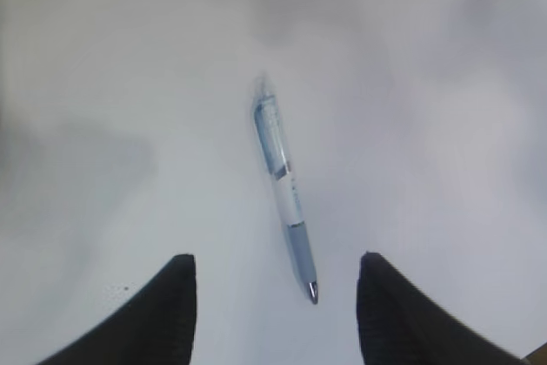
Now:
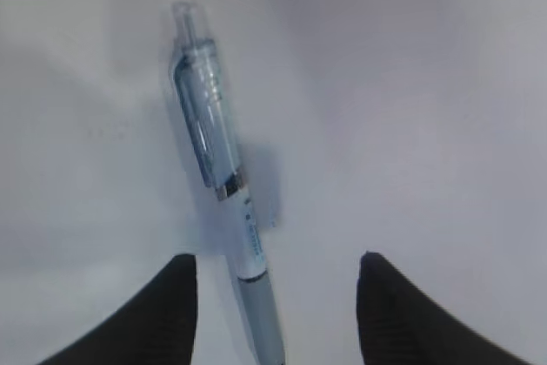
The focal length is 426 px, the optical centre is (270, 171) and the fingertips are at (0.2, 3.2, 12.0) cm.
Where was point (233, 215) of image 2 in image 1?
[284, 188]
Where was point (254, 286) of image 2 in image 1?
[296, 229]
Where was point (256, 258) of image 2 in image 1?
[298, 212]
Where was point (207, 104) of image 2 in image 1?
[271, 127]
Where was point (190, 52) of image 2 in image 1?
[262, 102]
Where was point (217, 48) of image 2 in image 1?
[275, 100]
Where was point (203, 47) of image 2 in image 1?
[269, 99]
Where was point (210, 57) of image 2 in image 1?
[273, 104]
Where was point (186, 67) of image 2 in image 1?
[260, 110]
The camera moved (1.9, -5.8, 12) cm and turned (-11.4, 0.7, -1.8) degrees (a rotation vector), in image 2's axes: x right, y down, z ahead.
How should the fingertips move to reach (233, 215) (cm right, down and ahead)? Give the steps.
In image 1: (284, 188)
Lens distortion: small
With the camera's turn undone = (284, 188) rotated by (11.4, -0.7, 1.8) degrees = (280, 103)
Shift in y = 103 - 215 = -112 px
Pixels from centre = 103 - 171 = -68 px
Depth = (focal length * move down - pixels from centre * move ahead) / shift = (426 * (-5.8) - (-68) * 12) / (-112) = (-2470.8 - (-816)) / (-112) = -1654.8 / (-112) = 14.8 cm
Right of the camera = (x - centre x) * depth / focal length = (233 - 270) * 14.8 / 426 = -1.3 cm
Down from the camera = (y - centre y) * depth / focal length = (215 - 171) * 14.8 / 426 = 1.5 cm
From the fingertips = (right, down, depth) - fingertips = (-1.3, 1.5, 14.8) - (0.2, 3.2, 12.0) = (-1.5, -1.7, 2.8) cm
Would closing now pinch that exact spot? no
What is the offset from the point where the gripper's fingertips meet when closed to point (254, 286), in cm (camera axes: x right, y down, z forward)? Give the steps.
In image 1: (296, 229)
Lens distortion: small
With the camera's turn undone = (296, 229) rotated by (11.4, -0.7, 1.8) degrees = (290, 145)
Shift in y = 145 - 286 = -141 px
Pixels from centre = 145 - 171 = -26 px
Depth = (focal length * move down - pixels from centre * move ahead) / shift = (426 * (-5.8) - (-26) * 12) / (-141) = (-2470.8 - (-312)) / (-141) = -2158.8 / (-141) = 15.3 cm
Right of the camera = (x - centre x) * depth / focal length = (254 - 270) * 15.3 / 426 = -0.6 cm
Down from the camera = (y - centre y) * depth / focal length = (286 - 171) * 15.3 / 426 = 4.1 cm
From the fingertips = (right, down, depth) - fingertips = (-0.6, 4.1, 15.3) - (0.2, 3.2, 12.0) = (-0.8, 0.9, 3.3) cm
Would closing now pinch that exact spot? no
